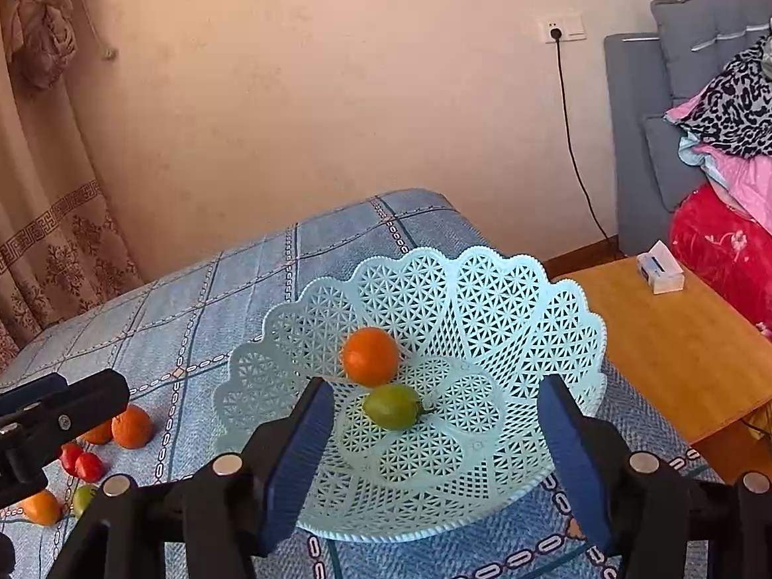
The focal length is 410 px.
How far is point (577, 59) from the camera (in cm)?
119.2
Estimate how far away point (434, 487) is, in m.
0.192
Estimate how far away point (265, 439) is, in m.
0.085
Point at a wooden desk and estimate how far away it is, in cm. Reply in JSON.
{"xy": [692, 345], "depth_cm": 77.3}
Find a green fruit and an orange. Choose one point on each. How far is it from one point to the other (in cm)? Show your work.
Green fruit: at (392, 406), depth ≈ 22.2 cm
Orange: at (371, 356), depth ≈ 25.1 cm
Gap across the image ≈ 2.8 cm
Depth gap = 25.1 − 22.2 = 2.9 cm
Distance = √(gap across the image² + depth gap²) = √(2.8² + 2.9²) = 4.0 cm
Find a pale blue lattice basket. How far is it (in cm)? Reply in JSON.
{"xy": [506, 305], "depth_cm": 27.3}
